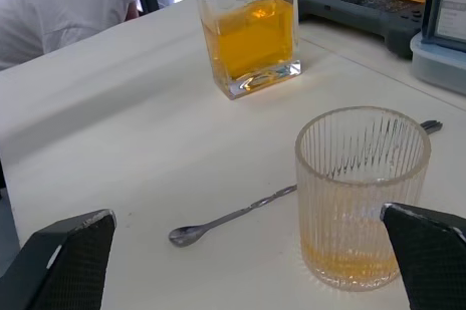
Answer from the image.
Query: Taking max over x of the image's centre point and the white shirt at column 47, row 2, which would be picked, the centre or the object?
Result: the centre
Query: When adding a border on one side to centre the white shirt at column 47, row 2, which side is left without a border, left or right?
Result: right
